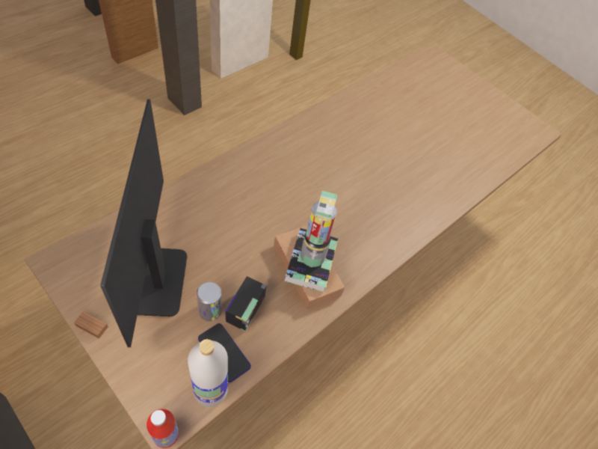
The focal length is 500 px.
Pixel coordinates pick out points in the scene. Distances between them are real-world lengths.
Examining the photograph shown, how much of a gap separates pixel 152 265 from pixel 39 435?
1.02 metres

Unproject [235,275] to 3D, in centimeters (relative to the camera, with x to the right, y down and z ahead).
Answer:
(-19.3, 15.2, 151.9)

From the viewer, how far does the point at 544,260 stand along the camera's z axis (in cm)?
259.4

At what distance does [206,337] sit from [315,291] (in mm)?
333

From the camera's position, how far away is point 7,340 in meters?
2.05

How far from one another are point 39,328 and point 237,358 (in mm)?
1165

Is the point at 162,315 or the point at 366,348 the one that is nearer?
the point at 162,315

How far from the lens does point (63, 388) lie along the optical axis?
1968 mm

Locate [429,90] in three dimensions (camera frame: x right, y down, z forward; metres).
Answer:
(0.549, -0.561, 2.117)

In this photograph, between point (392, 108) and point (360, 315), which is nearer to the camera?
point (392, 108)

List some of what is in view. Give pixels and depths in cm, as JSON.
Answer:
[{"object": "bottle", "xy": [208, 373], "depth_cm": 109.9}, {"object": "phone", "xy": [233, 351], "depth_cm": 137.7}, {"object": "box", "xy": [326, 206], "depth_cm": 126.6}]

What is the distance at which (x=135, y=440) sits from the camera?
6.213 ft

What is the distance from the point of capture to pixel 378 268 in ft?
5.22

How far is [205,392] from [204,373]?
12.0 centimetres

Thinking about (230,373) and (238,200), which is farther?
(238,200)

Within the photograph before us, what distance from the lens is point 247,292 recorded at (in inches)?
55.43

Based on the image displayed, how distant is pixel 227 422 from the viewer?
6.456 feet

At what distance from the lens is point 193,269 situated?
4.963 ft
